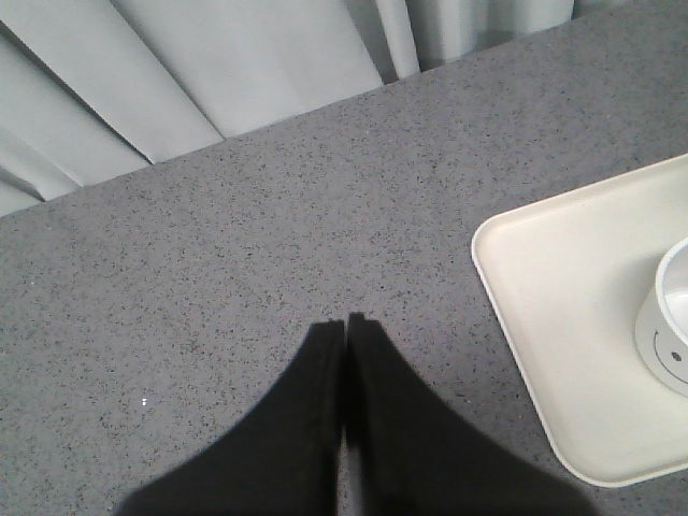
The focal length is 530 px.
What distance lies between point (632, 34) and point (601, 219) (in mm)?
221

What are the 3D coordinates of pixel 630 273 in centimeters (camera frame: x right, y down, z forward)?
(22.4, 3.1, 41.7)

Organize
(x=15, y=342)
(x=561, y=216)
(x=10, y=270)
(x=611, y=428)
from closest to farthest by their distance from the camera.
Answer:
(x=611, y=428), (x=561, y=216), (x=15, y=342), (x=10, y=270)

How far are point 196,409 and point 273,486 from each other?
0.427 metres

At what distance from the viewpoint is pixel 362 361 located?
0.322 ft

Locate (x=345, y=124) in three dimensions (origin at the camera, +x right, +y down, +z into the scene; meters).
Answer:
(0.001, -0.119, 0.570)

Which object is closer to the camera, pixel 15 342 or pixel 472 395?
pixel 472 395

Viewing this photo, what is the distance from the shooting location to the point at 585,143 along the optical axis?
485 mm

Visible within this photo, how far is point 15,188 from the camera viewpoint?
0.600m

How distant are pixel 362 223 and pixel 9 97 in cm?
34.1

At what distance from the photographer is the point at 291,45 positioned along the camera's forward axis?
0.517 m

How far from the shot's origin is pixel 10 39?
0.452 m

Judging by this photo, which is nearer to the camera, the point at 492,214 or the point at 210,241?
the point at 492,214

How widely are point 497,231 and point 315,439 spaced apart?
1.359ft

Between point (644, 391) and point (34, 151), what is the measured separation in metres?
0.599

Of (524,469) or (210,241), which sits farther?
(210,241)

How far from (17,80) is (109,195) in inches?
6.38

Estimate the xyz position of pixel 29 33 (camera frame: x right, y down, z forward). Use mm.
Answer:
(-254, -161, 427)

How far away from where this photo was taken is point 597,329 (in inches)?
15.90

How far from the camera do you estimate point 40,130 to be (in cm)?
52.3

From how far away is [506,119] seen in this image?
0.521 metres

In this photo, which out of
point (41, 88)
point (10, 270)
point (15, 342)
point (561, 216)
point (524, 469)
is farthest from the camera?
point (10, 270)

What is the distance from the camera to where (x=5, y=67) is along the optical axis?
0.458 meters
